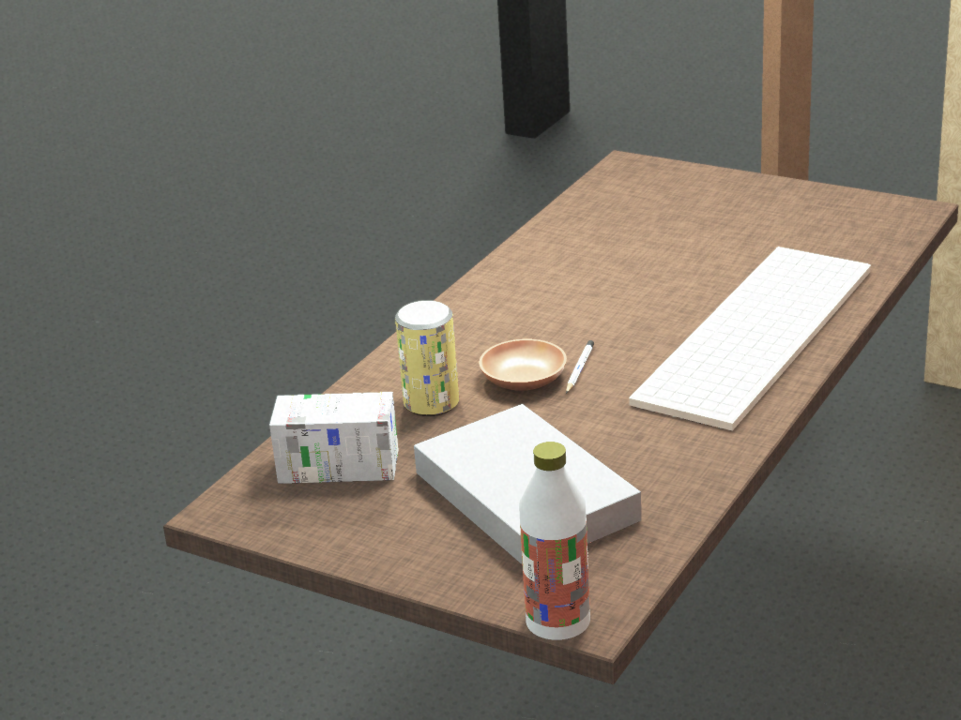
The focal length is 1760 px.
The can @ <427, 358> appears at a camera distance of 2.02 m.
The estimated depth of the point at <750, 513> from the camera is 3.21 m.
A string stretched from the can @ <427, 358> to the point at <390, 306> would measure 2.00 m.
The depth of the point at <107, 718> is 2.83 m.
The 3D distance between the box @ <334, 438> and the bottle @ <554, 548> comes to 0.38 m.
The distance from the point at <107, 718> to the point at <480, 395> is 1.08 m.
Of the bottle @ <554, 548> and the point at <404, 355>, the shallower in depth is the bottle @ <554, 548>.
